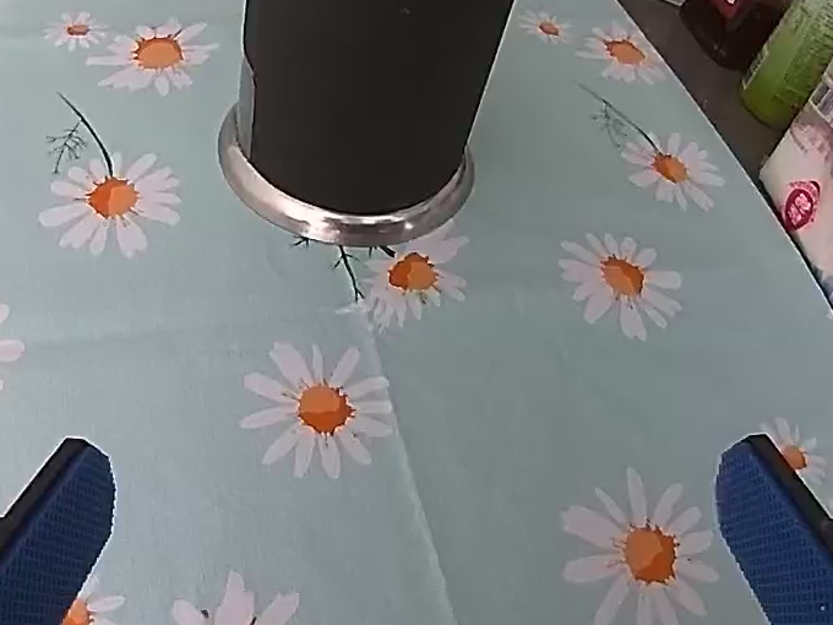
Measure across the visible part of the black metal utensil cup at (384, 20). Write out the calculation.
Actual span ≈ 9.8 cm
Opposite edges: (248, 1), (501, 37)
Span in the image = √((501 - 248)² + (37 - 1)²) = 256 px
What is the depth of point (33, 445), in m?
0.233
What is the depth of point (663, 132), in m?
0.433
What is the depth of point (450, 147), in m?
0.323
